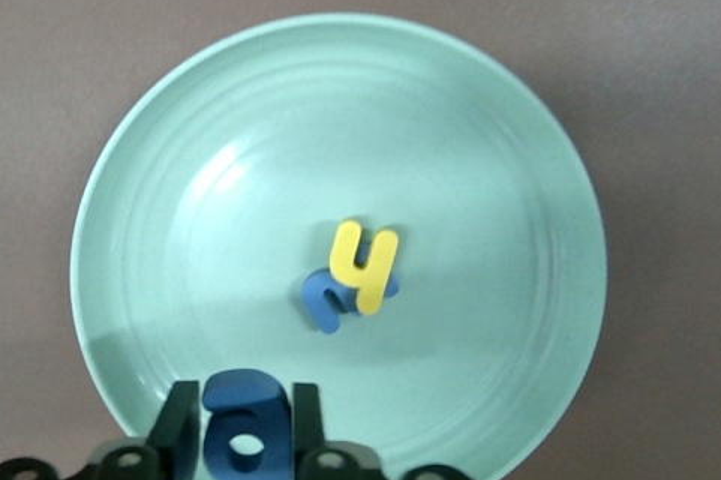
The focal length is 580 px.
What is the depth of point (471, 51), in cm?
20.2
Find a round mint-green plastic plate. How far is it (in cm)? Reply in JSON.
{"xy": [300, 125], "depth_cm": 22.7}
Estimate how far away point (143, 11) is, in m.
0.229
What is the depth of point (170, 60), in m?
0.232
